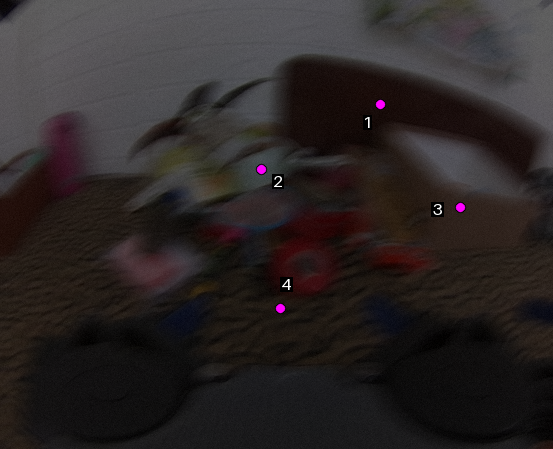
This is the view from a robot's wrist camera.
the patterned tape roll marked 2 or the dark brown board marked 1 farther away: dark brown board
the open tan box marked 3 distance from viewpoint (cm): 31
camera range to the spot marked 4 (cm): 29
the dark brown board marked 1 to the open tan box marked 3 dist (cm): 29
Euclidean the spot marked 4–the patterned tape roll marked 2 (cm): 18
